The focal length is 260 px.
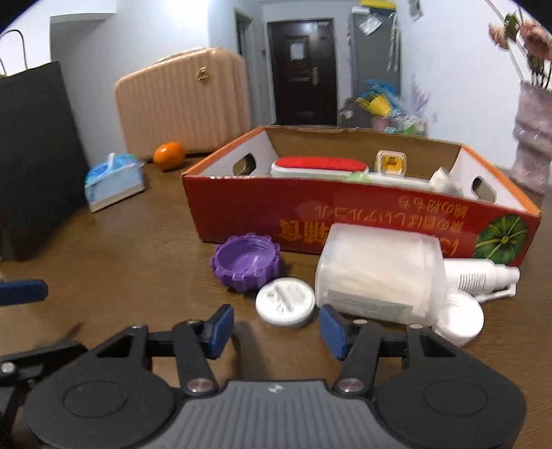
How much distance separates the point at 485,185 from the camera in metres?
0.23

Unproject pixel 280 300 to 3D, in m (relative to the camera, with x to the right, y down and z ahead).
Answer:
(0.002, 0.034, 0.170)

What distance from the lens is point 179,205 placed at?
32.4cm

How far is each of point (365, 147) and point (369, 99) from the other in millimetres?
2458

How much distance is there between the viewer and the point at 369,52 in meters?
2.02

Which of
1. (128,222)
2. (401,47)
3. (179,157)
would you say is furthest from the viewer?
(401,47)

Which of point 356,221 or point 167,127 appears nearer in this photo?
point 356,221

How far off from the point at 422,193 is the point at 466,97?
135.8cm

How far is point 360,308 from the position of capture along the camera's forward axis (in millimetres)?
150

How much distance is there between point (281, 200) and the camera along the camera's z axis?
0.633 ft

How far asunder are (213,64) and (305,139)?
243mm

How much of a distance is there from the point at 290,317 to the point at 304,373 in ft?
0.12

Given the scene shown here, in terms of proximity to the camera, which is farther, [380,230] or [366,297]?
[380,230]

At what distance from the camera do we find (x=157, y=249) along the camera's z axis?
0.25m

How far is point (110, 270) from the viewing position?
224 mm

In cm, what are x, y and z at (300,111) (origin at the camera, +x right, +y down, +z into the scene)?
(41.4, -246.5, 411.5)

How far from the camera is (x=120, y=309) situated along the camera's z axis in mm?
181

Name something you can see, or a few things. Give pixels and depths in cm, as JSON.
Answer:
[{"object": "white lid", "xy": [284, 305], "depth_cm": 16.6}, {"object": "box", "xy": [345, 218], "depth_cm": 18.4}]
